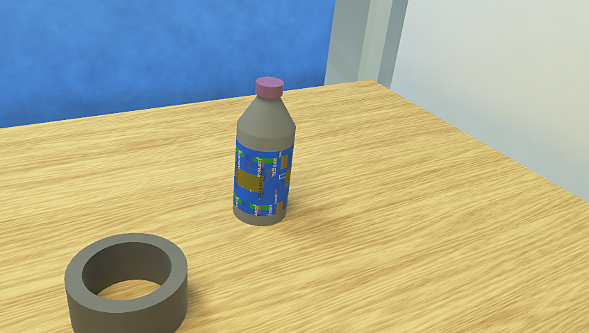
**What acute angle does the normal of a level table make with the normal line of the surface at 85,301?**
about 0°

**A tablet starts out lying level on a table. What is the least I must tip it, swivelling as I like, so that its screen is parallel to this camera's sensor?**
about 60°

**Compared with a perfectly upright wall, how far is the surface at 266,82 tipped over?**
about 89°

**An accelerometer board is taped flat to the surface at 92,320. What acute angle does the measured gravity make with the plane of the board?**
about 0°

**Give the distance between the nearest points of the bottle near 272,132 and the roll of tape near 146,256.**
about 122 mm

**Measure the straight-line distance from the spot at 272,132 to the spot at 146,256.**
about 181 mm

